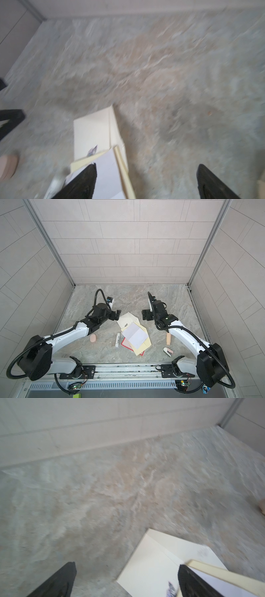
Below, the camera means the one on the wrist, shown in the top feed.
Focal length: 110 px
Left/right offset of the letter seen at (105, 172) with respect to the end effector, in mm? Answer: left by 80 mm
Distance from the jaw tips to the letter seen at (105, 172) along the approach axis, in mm? Answer: approx. 96 mm
